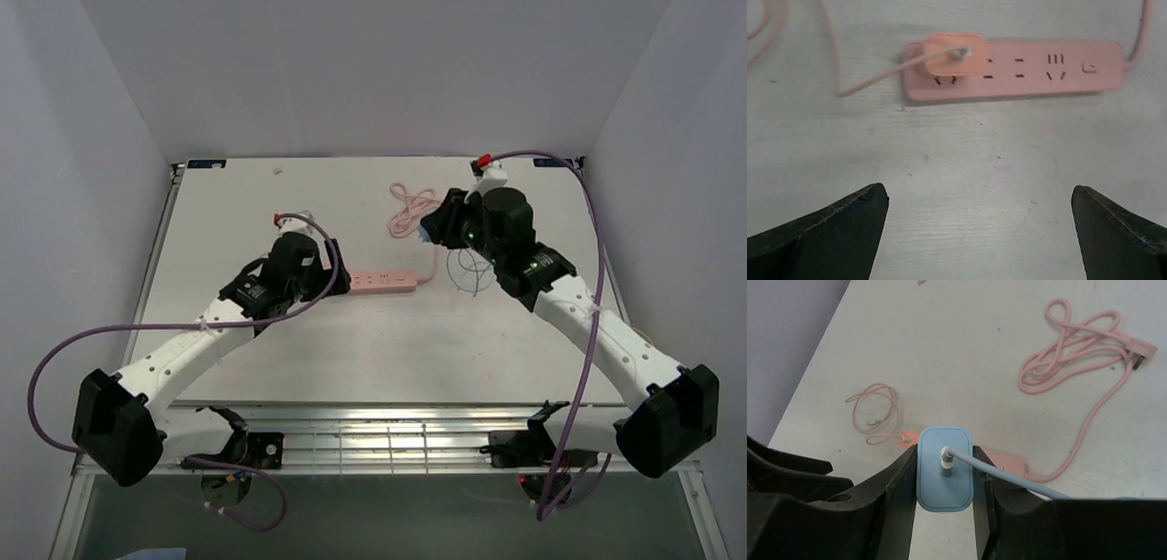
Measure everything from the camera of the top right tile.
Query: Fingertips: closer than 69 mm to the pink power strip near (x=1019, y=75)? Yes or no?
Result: no
